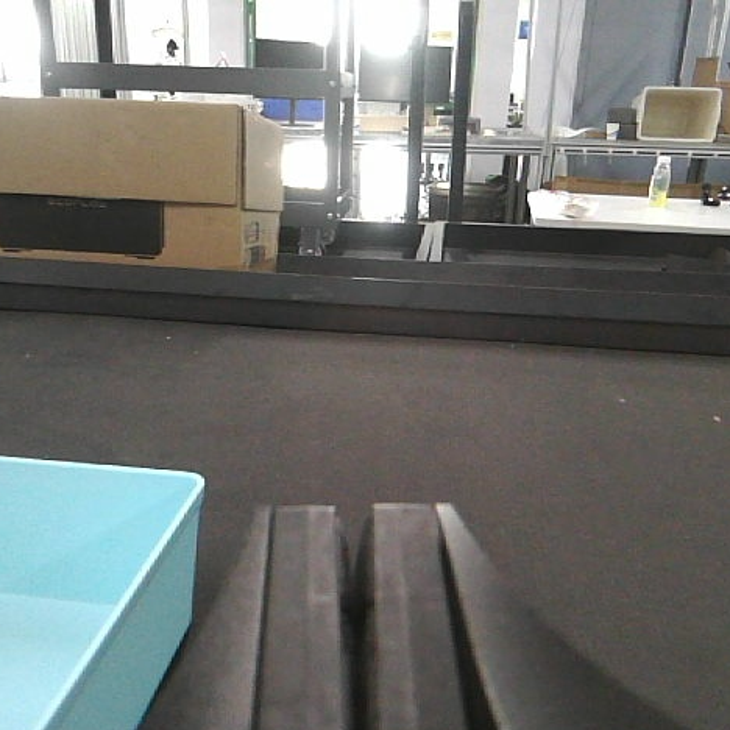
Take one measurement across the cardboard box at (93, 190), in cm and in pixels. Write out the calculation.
Physical size ~ 21.8 cm
Edges: (90, 261), (97, 101)
Size in the image = sqrt((97 - 90)**2 + (261 - 101)**2) = 160 px
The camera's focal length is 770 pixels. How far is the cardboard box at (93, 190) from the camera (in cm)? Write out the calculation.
Distance from the camera = focal length * physical size / size in the image = 770 * 21.8 / 160 = 104.9 cm
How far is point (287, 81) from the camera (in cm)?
162.2
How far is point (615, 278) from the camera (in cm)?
125.9
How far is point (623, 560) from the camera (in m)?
0.56
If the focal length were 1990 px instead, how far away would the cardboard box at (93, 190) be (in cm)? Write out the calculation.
Distance from the camera = focal length * physical size / size in the image = 1990 * 21.8 / 160 = 271.1 cm
